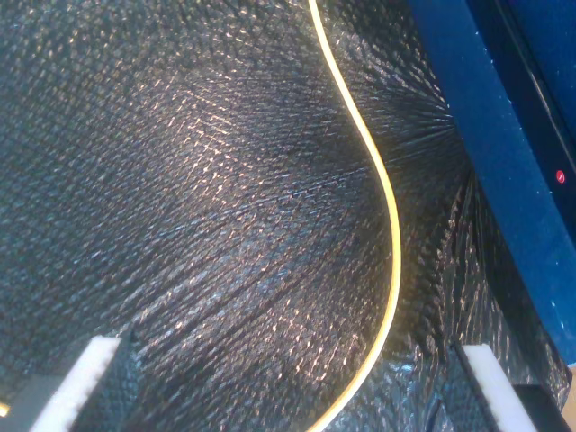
The distance from the camera to point (544,256) is 46.7 centimetres.
From the lens, point (16,362) is about 38.2 centimetres away.
The distance between the camera and point (346,391) comes out to 38.1 centimetres.
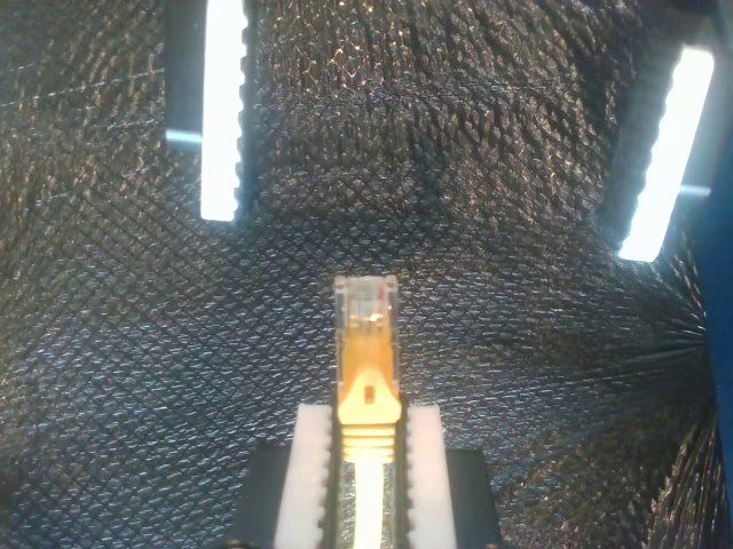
The distance from the camera to point (237,331) is 46.8 centimetres.
From the lens, point (594,386) is about 47.8 centimetres away.
The distance between the camera and point (425,323) comes out to 47.7 centimetres.
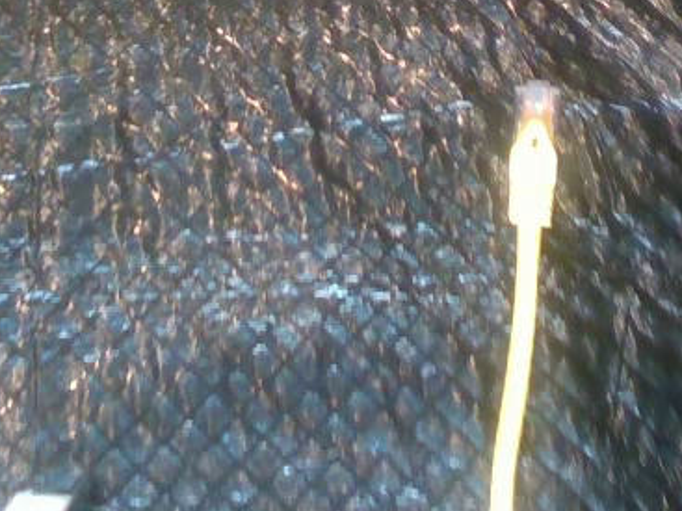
The distance from the camera to point (679,441) is 29.9 centimetres.
From the lens, point (235,188) is about 30.9 centimetres away.
The distance between the camera and point (288,249) comes out to 30.7 centimetres.
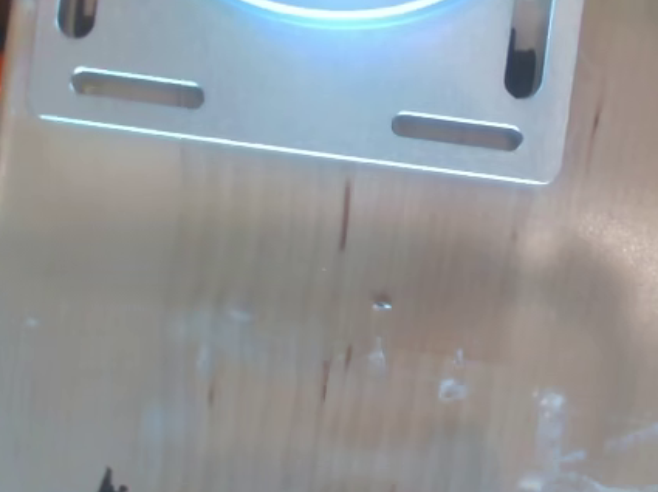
The distance from the camera to point (356,308) is 23.0 centimetres.
From the lens, point (23,409) is about 23.6 centimetres away.
The distance between the camera and point (160,358) comes out to 23.4 centimetres.
